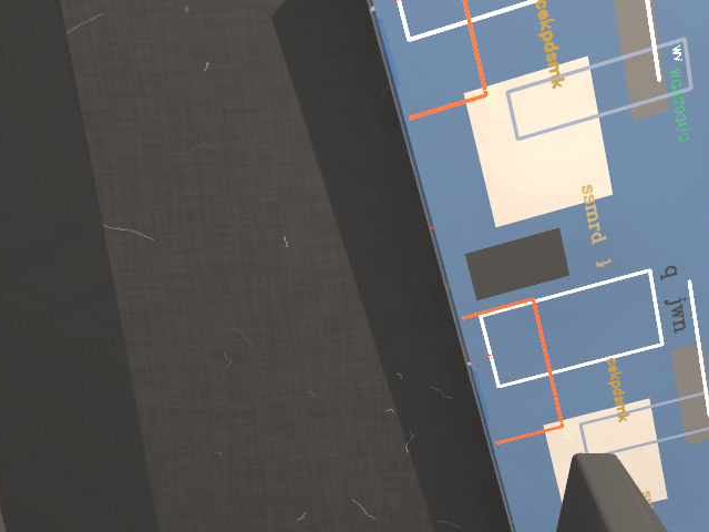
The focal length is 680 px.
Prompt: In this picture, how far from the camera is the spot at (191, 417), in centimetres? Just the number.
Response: 24.2

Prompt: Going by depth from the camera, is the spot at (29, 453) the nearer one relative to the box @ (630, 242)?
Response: No.

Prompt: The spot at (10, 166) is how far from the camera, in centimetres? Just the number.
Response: 108.7

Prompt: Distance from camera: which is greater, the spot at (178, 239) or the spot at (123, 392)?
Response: spot at (123, 392)

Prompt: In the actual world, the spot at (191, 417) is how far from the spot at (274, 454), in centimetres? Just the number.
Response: 3.3

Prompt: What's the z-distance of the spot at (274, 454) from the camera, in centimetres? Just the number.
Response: 24.7

